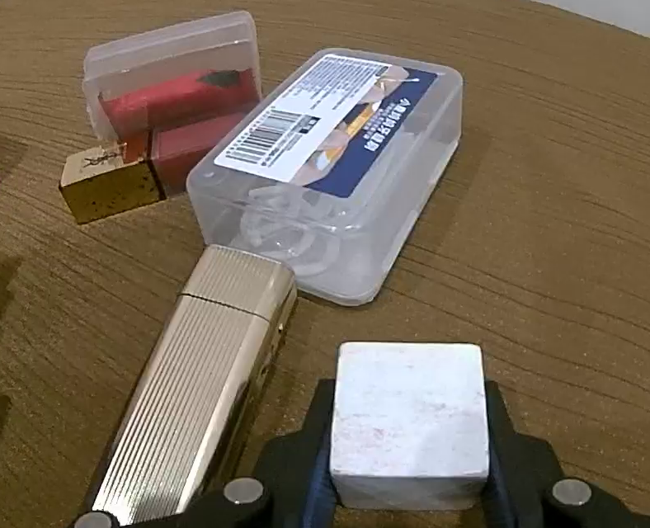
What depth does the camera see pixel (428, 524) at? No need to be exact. Roughly 11 centimeters.
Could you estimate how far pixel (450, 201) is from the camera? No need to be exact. About 17 centimeters from the camera.
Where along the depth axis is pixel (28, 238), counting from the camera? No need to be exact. Maybe 19 centimeters.
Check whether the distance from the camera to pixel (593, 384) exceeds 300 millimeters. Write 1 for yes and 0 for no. 0
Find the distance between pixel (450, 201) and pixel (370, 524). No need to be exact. Close to 11 centimeters.
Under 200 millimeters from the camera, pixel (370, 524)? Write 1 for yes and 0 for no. 1
